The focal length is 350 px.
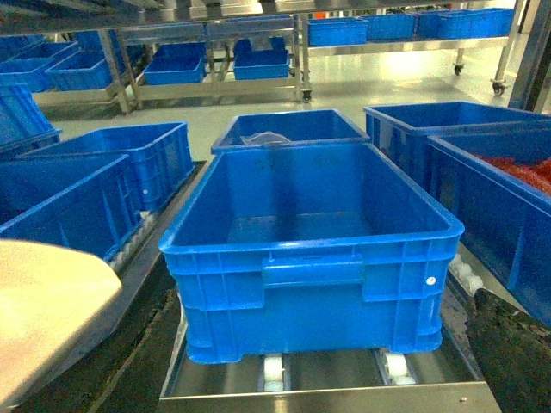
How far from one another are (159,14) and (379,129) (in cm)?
70.4

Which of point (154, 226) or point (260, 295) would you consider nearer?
point (260, 295)

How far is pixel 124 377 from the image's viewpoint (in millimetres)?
72

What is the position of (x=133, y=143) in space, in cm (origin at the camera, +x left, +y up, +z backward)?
(48.5, 22.8, -111.3)

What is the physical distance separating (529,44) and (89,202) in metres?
1.136

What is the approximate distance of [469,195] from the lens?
600 millimetres

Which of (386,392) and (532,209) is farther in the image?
(532,209)

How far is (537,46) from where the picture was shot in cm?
91.2

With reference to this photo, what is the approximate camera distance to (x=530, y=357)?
7.4 centimetres

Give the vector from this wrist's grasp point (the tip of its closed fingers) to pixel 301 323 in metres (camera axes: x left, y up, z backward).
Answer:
(-0.013, -0.104, -0.292)

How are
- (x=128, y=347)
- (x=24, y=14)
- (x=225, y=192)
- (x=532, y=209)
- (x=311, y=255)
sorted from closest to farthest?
(x=128, y=347)
(x=311, y=255)
(x=532, y=209)
(x=225, y=192)
(x=24, y=14)

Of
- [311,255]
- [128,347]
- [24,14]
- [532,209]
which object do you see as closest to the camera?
[128,347]

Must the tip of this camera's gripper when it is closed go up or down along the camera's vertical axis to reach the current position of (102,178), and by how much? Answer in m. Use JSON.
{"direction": "up", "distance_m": 0.089}

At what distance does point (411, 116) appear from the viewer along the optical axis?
110.7 centimetres

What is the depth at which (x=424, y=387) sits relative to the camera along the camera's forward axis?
34.9 centimetres

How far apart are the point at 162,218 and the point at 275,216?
289 mm

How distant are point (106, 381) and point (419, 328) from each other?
0.398 m

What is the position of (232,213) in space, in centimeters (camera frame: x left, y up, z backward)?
(11.5, -0.1, -77.8)

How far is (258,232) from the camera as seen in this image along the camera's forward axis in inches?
29.29

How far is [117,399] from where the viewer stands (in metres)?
0.070

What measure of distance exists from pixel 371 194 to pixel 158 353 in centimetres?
65.3

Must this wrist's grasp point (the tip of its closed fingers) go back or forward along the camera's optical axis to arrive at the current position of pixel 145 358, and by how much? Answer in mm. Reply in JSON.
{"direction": "back", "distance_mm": 22}

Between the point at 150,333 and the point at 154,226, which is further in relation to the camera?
the point at 154,226

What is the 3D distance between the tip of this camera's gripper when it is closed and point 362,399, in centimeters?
31.2

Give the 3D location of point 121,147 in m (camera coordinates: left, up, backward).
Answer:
(0.526, 0.215, -1.117)

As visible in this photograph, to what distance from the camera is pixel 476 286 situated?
53.6 centimetres
